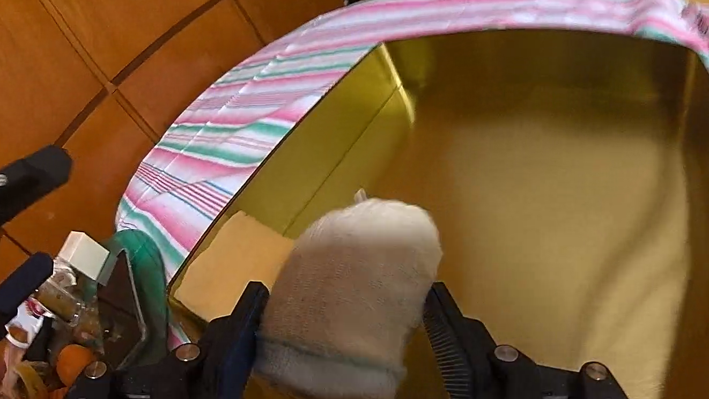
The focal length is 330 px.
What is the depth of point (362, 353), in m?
0.085
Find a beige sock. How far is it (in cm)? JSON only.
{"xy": [352, 283], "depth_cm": 9.6}
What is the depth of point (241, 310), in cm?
9.5
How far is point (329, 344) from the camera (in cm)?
8.5
